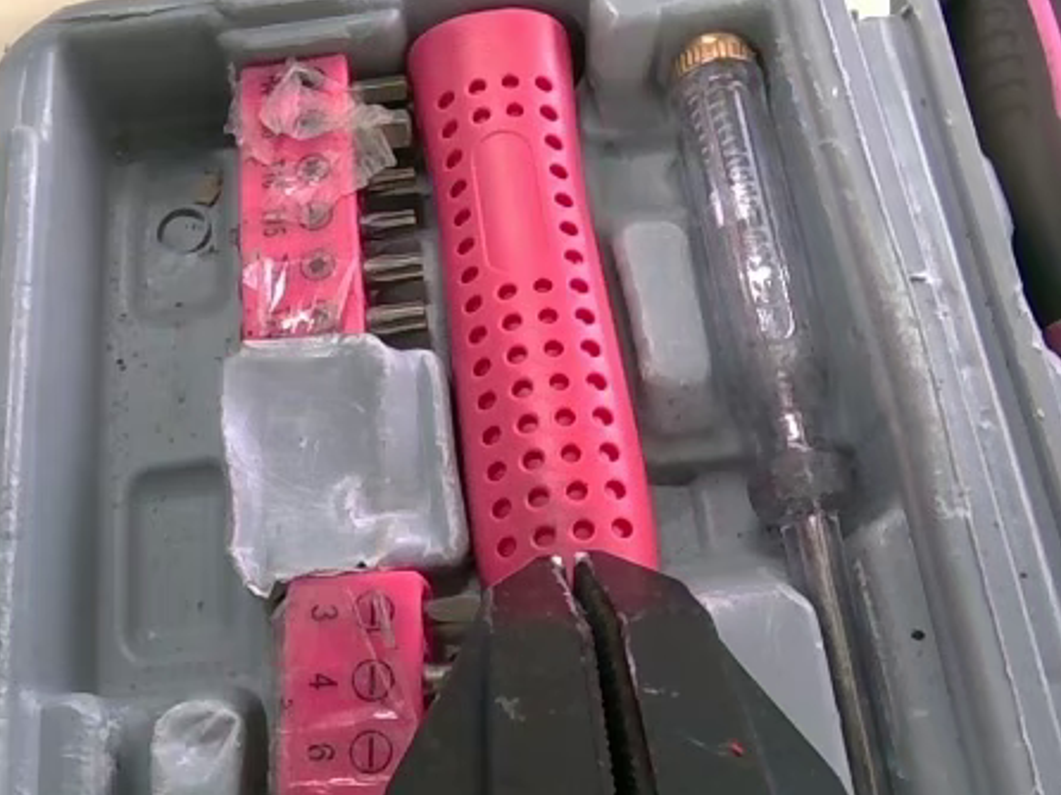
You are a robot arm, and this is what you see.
| the pink perforated handle seen at [538, 355] measured width | 1.9 cm. |
